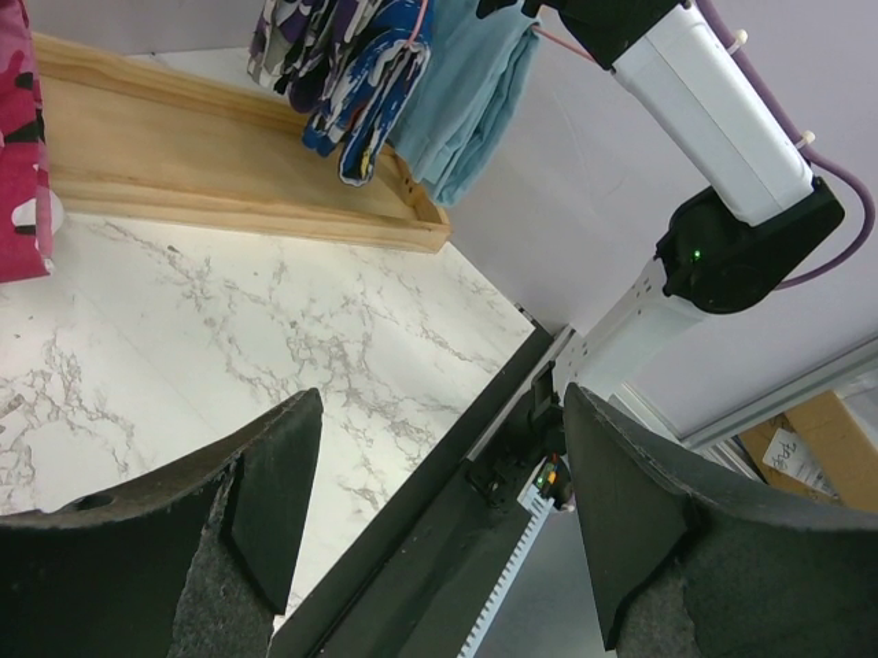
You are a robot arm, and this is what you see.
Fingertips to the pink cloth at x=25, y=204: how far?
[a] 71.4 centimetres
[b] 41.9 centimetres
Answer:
[b]
